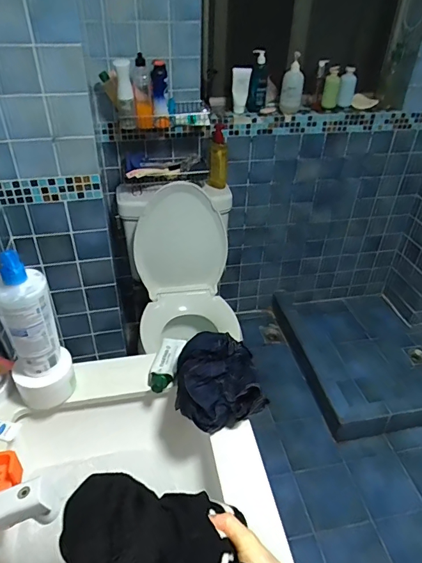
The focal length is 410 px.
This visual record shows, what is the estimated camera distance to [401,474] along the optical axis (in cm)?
146.5

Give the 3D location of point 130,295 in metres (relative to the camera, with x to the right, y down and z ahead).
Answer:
(-0.364, 0.065, 1.884)

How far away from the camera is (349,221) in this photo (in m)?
1.902

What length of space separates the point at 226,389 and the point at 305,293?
5.113ft

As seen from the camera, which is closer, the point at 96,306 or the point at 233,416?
the point at 233,416

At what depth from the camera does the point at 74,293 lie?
131.8 cm

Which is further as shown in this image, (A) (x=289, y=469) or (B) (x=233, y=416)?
(A) (x=289, y=469)

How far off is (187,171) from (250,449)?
1.117 meters

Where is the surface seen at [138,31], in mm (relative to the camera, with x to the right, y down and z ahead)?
(-229, -790, 1312)

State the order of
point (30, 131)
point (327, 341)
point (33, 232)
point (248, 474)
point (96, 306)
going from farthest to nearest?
point (327, 341) → point (96, 306) → point (33, 232) → point (30, 131) → point (248, 474)

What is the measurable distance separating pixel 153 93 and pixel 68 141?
41.4 cm

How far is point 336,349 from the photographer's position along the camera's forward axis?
1.907m

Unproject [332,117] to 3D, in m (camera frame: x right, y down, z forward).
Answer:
(0.468, -0.630, 1.594)

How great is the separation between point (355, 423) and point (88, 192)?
1.218m

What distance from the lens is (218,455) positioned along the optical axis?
0.608 m

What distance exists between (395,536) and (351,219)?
124.1 centimetres

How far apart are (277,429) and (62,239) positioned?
41.79 inches

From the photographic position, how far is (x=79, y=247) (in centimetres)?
121.9

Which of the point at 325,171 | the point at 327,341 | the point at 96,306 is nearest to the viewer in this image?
the point at 96,306

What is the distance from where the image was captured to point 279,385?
5.819 feet

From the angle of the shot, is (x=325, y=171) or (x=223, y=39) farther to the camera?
(x=325, y=171)

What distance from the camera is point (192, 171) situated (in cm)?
150.6

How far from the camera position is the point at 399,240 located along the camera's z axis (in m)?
2.020
